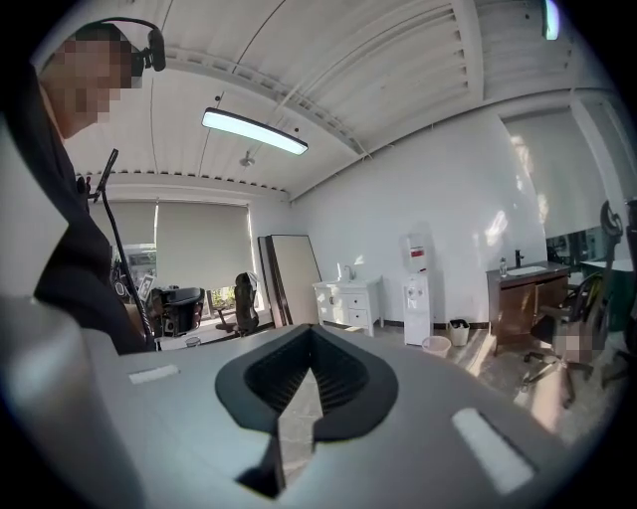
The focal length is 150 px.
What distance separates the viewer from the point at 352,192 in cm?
250.6

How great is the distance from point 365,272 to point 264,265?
188.4 centimetres

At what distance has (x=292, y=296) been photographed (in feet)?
8.508

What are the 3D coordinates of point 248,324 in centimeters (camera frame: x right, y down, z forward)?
(-94.0, 103.4, 191.7)

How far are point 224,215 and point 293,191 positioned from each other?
1665 mm

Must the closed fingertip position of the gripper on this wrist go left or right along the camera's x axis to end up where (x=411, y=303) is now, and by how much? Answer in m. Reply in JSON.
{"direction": "right", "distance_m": 1.140}

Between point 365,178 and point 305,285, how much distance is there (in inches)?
88.20

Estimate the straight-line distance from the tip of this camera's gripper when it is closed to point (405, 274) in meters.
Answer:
1.920

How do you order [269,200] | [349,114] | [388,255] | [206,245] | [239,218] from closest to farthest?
[349,114] → [388,255] → [206,245] → [239,218] → [269,200]

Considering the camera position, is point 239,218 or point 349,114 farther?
point 239,218

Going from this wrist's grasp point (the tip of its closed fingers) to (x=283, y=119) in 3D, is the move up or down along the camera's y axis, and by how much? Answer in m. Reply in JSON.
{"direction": "up", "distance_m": 1.704}

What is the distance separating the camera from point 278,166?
8.095 ft

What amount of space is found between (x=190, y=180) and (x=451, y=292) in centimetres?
438.6

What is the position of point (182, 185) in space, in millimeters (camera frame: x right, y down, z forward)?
(-2270, -1159, 1959)

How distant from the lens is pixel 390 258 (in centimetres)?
211.5

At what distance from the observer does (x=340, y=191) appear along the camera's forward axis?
8.802ft

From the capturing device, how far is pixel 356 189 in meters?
2.446

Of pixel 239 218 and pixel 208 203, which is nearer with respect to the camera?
pixel 208 203

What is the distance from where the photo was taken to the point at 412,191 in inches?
70.94

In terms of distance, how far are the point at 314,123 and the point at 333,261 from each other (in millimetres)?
2285

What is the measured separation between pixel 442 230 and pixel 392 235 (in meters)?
0.696

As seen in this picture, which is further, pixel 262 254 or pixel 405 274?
pixel 262 254

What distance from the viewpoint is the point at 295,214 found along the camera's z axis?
368.0 centimetres

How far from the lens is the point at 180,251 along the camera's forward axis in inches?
81.95

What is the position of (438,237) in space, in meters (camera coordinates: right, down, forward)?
(1.610, -0.198, 1.609)

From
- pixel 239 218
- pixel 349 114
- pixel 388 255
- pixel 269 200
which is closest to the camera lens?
pixel 349 114

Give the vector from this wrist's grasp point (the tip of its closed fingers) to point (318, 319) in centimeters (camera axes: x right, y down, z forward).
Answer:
(10.0, 125.8, 265.4)
